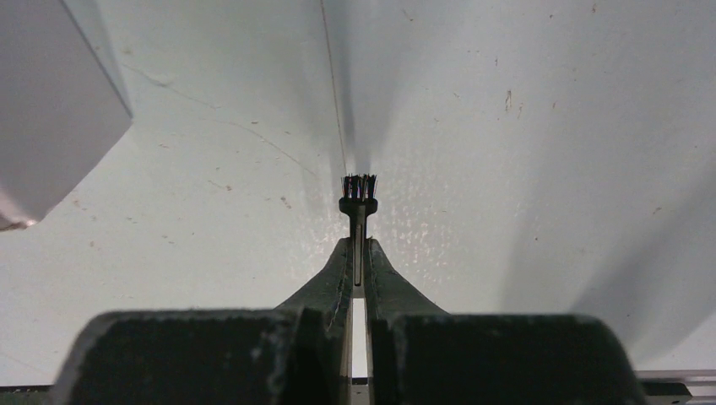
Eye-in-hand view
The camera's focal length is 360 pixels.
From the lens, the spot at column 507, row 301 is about 22.4 cm away.
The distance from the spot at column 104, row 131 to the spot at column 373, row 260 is 10.3 cm.
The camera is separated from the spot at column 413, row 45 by 12.6 cm.
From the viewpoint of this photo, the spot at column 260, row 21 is 12.0 cm away.
